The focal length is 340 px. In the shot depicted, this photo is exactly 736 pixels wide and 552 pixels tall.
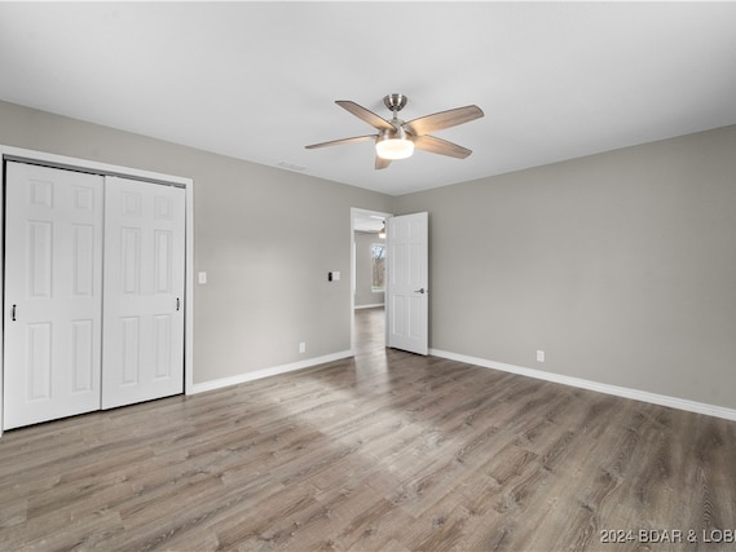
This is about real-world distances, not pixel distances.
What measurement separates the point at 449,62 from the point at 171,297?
10.6ft

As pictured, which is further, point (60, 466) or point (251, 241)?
point (251, 241)

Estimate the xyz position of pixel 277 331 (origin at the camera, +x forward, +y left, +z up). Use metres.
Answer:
(4.28, 1.13, -0.69)

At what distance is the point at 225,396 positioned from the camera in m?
3.53

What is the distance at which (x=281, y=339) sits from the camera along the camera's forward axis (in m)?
4.32

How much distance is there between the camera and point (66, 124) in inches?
115

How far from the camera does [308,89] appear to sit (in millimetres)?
2449

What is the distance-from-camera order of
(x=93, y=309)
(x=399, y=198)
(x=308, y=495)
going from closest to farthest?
(x=308, y=495) → (x=93, y=309) → (x=399, y=198)

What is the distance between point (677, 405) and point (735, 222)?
173 centimetres

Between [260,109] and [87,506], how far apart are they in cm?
284

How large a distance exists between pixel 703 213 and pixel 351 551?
13.0ft

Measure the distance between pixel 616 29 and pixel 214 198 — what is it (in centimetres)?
360

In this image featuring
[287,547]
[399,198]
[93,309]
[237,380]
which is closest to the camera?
[287,547]

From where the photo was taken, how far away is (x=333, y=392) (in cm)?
364

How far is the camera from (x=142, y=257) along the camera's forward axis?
10.9ft

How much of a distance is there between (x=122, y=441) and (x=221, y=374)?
4.00 feet

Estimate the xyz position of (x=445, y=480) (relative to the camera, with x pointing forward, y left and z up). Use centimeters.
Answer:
(214, -49, -128)

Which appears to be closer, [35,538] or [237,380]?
[35,538]

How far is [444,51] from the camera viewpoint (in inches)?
78.9

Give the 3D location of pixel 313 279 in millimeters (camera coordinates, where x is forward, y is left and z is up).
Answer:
(4660, 738, -51)

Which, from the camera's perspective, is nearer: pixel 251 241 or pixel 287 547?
pixel 287 547

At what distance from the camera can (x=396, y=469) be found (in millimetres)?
2247

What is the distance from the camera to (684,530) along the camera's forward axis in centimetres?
171
